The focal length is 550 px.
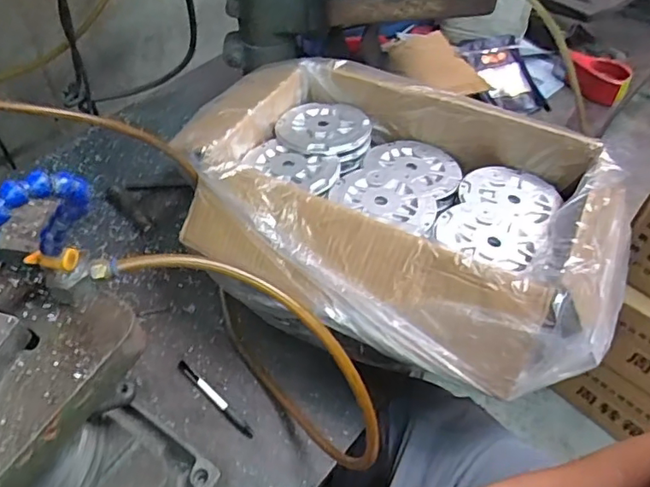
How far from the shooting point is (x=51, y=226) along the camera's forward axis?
0.372 meters

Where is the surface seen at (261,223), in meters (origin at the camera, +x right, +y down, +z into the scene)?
(-0.074, -0.025, 0.638)

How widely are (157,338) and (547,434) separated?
3.414 feet

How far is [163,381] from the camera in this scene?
72.9 centimetres

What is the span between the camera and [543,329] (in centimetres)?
54.3

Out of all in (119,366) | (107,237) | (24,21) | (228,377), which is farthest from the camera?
(24,21)

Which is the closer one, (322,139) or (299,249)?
(299,249)

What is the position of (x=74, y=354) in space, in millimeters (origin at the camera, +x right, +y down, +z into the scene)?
(-182, 80, 397)

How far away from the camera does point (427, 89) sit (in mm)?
766

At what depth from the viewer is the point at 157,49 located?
1.331 meters

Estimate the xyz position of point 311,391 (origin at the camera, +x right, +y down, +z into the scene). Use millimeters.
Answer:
(-18, 188, 711)

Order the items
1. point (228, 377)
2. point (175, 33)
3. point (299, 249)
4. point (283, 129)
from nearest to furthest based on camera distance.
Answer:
point (299, 249) → point (228, 377) → point (283, 129) → point (175, 33)

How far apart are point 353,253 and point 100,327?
28.6cm

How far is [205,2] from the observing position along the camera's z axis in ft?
4.336

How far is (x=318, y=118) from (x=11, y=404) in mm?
558

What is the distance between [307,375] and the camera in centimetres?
72.2

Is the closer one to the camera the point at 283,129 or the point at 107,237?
the point at 283,129

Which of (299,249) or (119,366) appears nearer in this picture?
(119,366)

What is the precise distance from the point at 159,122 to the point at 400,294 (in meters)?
0.766

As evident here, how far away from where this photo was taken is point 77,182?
329 mm

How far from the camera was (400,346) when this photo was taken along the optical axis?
592mm

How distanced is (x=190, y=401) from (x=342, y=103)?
47.2 centimetres

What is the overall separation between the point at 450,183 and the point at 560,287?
0.814ft
